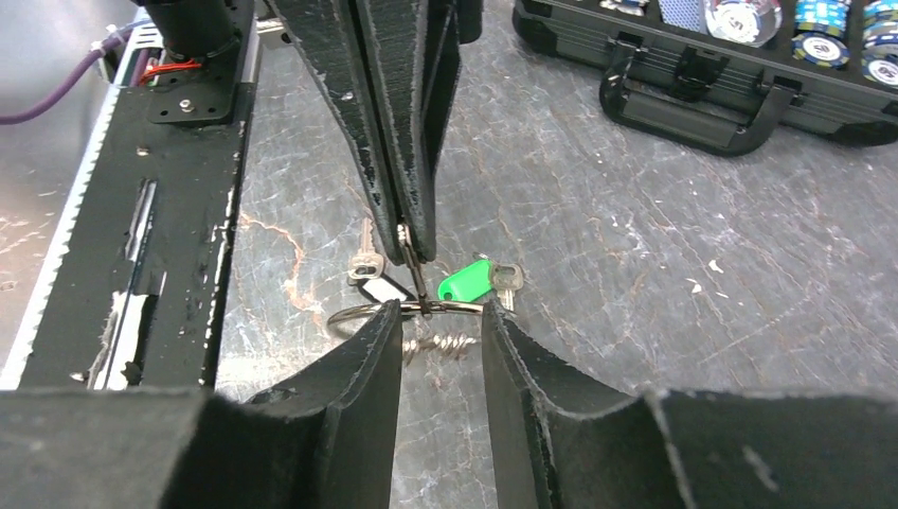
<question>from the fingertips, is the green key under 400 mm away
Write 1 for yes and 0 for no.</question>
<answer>1</answer>
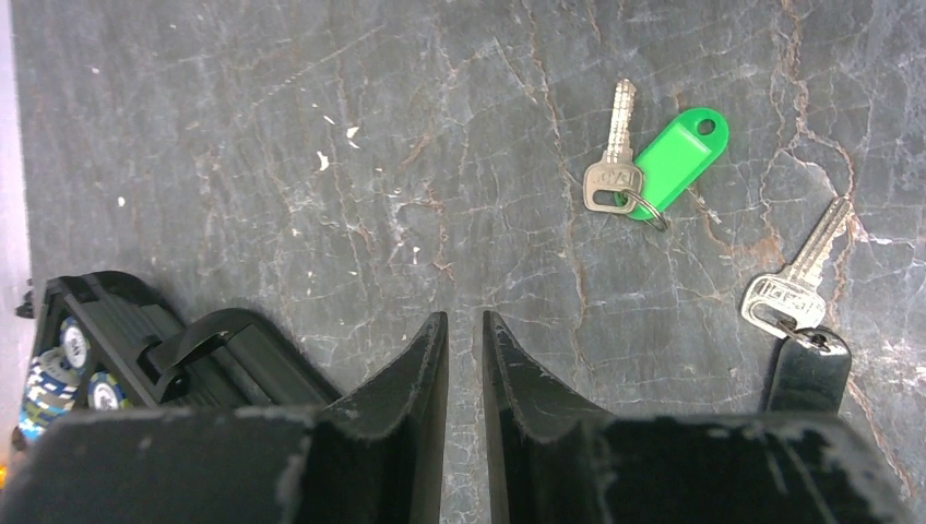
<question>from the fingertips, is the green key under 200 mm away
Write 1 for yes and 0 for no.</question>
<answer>1</answer>
